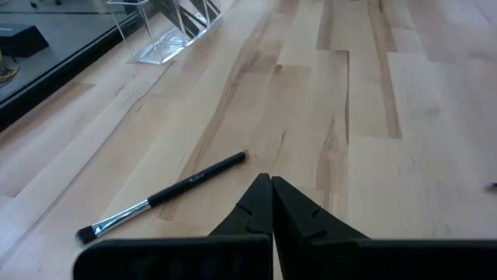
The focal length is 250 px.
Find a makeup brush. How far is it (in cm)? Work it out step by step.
Location: (90, 232)
Edges: (78, 239), (245, 158)
Apparent span = sqrt((245 - 78)**2 + (239 - 158)**2) = 186 px
True span ~ 13.3 cm
Depth = focal length * true span / apparent span = 250 * 13.3 / 186 = 17.9 cm
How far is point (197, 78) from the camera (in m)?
0.311
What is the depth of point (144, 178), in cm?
20.9
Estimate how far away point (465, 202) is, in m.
0.169
